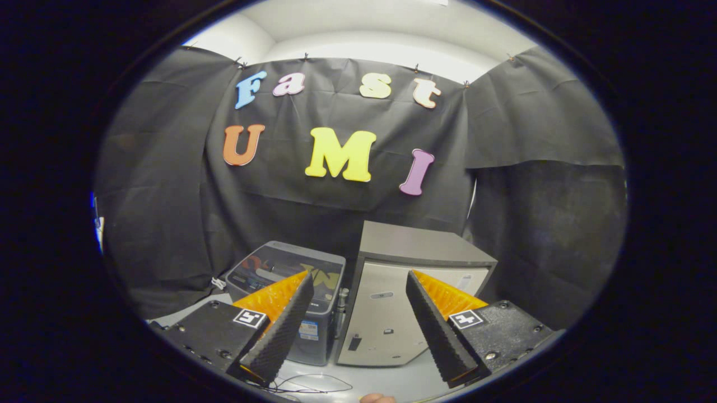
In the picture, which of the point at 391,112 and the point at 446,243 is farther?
the point at 391,112

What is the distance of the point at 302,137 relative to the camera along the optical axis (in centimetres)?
88.1

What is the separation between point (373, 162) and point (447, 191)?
432mm

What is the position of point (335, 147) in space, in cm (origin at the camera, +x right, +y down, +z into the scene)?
(-13.8, -35.9, 88.1)

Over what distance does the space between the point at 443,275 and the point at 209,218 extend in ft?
4.564

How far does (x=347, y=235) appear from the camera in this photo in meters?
0.985

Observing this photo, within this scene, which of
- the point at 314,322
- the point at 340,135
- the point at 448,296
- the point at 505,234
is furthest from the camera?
the point at 340,135

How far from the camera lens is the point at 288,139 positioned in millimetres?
899

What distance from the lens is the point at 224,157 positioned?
89.9 centimetres

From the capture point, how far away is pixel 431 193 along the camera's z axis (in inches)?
36.21

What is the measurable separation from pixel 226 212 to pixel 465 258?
1.306 metres

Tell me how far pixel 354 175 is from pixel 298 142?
1.232ft

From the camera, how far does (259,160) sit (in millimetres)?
917

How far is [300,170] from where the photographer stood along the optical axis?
0.929 m

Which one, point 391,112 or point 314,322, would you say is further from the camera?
point 391,112

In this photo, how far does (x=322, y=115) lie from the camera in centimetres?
85.6

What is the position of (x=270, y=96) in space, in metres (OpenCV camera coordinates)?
(-0.577, -0.807, 0.830)

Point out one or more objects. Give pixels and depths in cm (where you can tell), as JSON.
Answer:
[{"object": "small grey washing machine", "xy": [319, 345]}, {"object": "silver-grey metal box", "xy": [399, 291], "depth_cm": 43.3}, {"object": "white table", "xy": [386, 380]}, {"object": "thin black wire", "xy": [313, 386]}]
